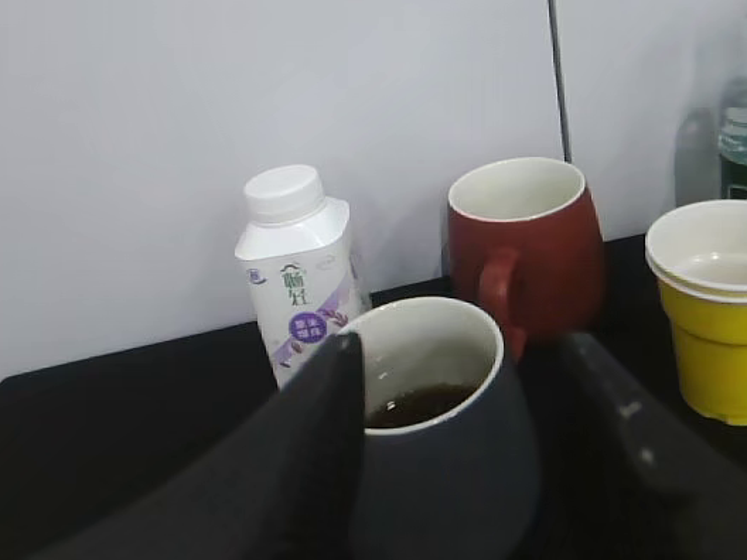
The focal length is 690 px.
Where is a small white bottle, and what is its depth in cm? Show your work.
Position in the image: (299, 270)
Endpoints: (248, 287), (353, 253)
Size in the image = sqrt((353 - 248)^2 + (287 - 253)^2) = 110 px
Real size: about 5.5 cm
Depth = focal length * real size / size in the image = 690 * 5.5 / 110 = 34.5 cm
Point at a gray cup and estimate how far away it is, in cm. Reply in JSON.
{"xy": [446, 482], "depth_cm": 24.4}
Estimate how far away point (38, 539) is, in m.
0.325
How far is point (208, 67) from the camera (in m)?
0.396
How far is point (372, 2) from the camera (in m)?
0.391
